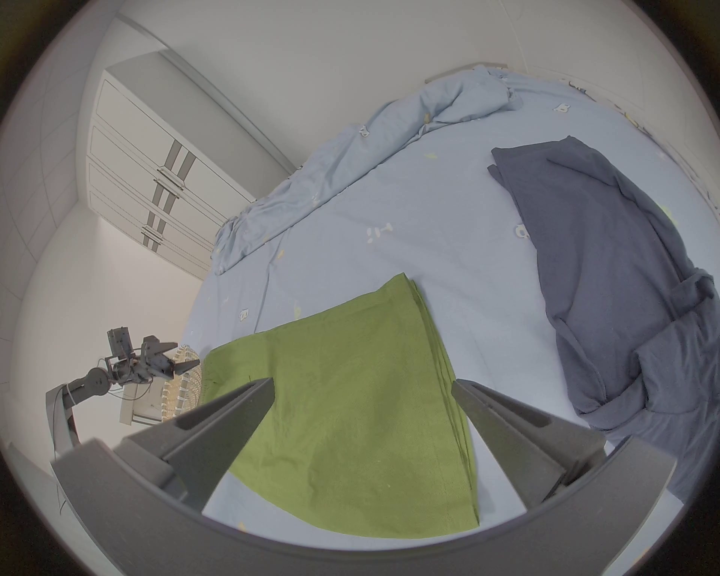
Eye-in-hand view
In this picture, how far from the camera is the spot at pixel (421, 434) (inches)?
5.8 in, roughly.
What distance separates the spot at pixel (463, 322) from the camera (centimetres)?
About 18.6 cm from the camera.
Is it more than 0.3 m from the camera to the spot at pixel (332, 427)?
no
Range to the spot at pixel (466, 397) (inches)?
Roughly 2.9 in.
